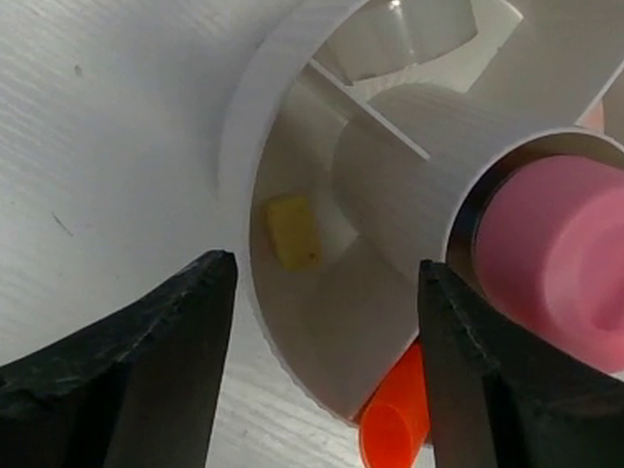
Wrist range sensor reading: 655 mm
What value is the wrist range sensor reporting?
The wrist range sensor reports 655 mm.
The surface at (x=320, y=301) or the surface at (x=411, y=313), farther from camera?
The surface at (x=320, y=301)
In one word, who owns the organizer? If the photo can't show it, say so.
Unknown
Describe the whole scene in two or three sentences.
A pale round organizer with several compartments sits on a light, wood-grained surface. One compartment holds a small yellow block, and a round pink object fills a cylindrical section, with an orange tube-like piece near the bottom. Two dark gripper fingers reach in from the lower edge of the photo.
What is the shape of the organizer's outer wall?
Curved, like part of a circle
